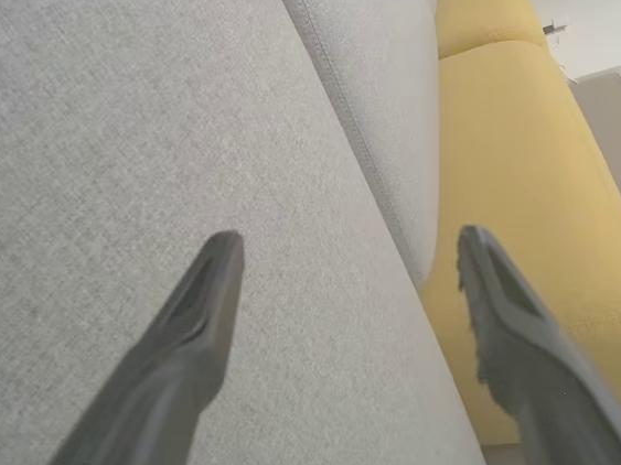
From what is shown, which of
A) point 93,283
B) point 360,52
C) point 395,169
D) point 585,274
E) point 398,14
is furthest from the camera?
point 398,14

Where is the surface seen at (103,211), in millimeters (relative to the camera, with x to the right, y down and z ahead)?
(-71, -8, 191)

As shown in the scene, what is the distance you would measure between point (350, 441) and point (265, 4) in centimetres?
28.6

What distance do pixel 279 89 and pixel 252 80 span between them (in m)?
0.037

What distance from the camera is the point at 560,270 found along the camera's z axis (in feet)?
2.659

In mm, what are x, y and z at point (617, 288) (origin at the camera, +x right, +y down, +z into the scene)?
(450, 82, 764)

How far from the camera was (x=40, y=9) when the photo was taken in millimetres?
182

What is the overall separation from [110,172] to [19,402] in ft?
0.263

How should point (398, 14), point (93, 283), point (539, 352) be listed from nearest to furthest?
point (539, 352) < point (93, 283) < point (398, 14)

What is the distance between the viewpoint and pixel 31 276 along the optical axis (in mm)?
164

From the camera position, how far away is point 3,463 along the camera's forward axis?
15.0cm

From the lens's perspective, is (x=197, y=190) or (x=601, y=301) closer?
(x=197, y=190)

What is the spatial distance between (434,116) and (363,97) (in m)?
0.434

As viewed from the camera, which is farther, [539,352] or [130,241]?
[130,241]

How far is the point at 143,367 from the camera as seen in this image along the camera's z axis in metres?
0.077

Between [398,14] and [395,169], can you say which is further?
[398,14]

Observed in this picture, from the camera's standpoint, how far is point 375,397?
363 mm

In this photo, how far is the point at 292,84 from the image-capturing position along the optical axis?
0.366 metres

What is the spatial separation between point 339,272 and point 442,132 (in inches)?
38.90

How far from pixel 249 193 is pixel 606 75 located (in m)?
1.919

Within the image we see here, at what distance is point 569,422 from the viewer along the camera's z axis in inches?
2.54

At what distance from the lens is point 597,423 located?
6.3cm

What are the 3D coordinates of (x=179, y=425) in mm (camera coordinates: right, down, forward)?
(-18, 26, 76)
